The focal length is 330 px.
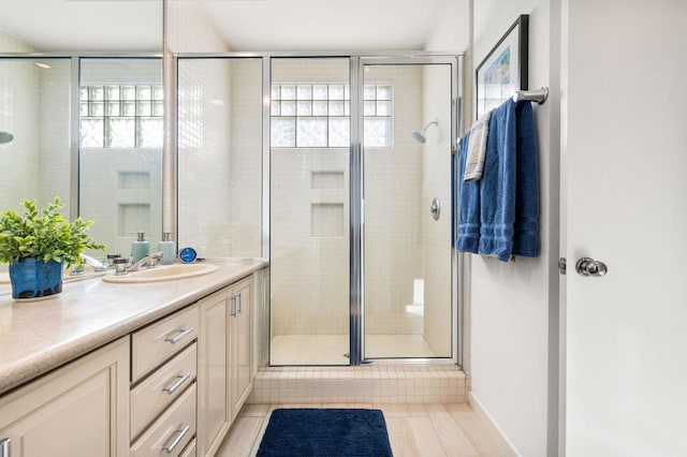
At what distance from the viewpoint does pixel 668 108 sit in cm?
106

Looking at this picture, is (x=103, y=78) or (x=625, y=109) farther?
(x=103, y=78)

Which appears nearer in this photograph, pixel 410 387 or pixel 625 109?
pixel 625 109

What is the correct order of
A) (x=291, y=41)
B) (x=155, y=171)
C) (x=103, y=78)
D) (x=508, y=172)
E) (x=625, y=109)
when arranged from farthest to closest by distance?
(x=291, y=41) → (x=155, y=171) → (x=103, y=78) → (x=508, y=172) → (x=625, y=109)

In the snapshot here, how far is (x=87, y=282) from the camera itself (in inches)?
54.0

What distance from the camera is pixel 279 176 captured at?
248cm

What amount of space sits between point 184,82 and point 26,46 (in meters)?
1.17

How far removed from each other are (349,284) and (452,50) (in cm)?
178

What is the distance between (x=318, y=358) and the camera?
2.33m

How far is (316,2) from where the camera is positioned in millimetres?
2330

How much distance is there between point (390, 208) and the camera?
2.49 m

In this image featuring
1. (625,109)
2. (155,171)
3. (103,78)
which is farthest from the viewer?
(155,171)

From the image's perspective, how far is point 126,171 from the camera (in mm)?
1780

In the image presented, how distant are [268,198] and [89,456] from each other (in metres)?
1.75

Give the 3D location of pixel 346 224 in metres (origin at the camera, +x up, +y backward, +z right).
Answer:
(0.03, -2.68, 0.02)

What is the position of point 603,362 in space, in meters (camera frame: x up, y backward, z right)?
(-0.44, -1.08, 0.86)

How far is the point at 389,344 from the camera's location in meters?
2.40

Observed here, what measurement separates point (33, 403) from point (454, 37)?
2.71 m

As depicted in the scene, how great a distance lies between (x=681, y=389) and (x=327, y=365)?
1738 mm

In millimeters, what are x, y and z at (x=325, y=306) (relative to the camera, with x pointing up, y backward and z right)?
(-635, -2676, -145)

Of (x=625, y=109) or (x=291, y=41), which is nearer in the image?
(x=625, y=109)

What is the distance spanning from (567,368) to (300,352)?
5.72ft

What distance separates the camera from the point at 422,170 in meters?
2.54
